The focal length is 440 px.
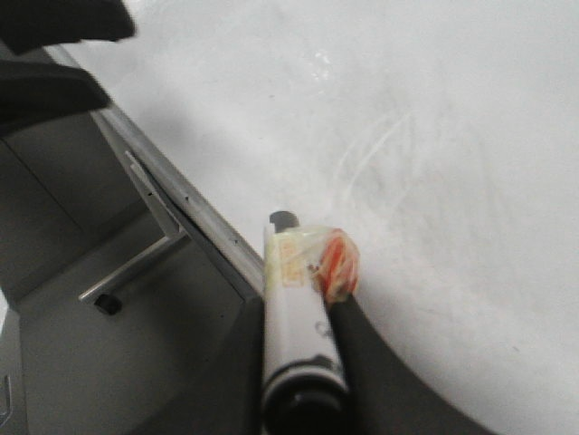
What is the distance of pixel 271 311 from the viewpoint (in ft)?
0.324

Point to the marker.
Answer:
(294, 300)

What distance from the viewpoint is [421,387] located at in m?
0.072

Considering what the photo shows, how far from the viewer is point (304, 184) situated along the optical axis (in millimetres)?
277

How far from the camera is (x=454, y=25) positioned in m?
0.216

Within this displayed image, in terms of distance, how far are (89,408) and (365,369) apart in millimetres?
1348

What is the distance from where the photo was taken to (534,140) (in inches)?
7.75

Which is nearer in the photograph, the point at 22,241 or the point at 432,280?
the point at 432,280

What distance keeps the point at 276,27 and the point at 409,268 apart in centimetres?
17.3

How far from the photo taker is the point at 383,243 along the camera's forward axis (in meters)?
0.245

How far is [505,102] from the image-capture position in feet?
0.667

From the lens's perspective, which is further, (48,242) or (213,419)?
(48,242)

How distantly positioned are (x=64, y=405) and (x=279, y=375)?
1.384 meters

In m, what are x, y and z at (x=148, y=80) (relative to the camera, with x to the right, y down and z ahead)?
(-0.124, -0.110, 0.384)

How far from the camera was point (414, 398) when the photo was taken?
68mm

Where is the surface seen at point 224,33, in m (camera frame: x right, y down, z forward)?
(-0.049, -0.125, 0.318)

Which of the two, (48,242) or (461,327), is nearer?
(461,327)

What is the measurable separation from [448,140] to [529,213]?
0.051 meters
